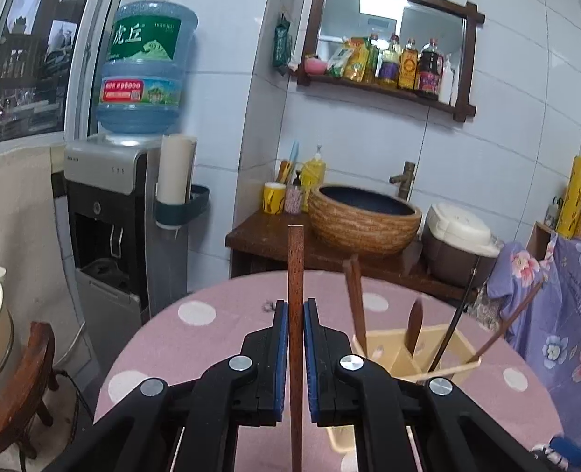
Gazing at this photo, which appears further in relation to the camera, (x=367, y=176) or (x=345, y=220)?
(x=367, y=176)

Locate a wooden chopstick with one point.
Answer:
(296,342)

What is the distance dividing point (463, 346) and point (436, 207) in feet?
2.132

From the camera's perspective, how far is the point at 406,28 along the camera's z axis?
34.75 inches

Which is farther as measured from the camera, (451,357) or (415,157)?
(415,157)

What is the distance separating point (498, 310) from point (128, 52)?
4.195ft

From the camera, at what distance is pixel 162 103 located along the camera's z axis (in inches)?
25.50

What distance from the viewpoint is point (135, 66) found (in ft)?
1.803

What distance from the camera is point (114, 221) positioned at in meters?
0.657

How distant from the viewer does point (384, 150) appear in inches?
42.80

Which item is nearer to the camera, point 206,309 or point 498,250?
point 206,309

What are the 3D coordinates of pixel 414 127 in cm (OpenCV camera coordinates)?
(50.1, -44.0, 102.8)

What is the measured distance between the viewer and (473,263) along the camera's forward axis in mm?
674

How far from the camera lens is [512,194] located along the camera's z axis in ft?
3.290

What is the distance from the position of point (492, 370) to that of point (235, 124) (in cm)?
89.3

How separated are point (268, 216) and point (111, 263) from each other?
593 mm

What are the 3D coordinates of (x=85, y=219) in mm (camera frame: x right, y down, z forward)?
(-626, -49, 711)

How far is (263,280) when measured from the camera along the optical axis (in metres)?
0.637
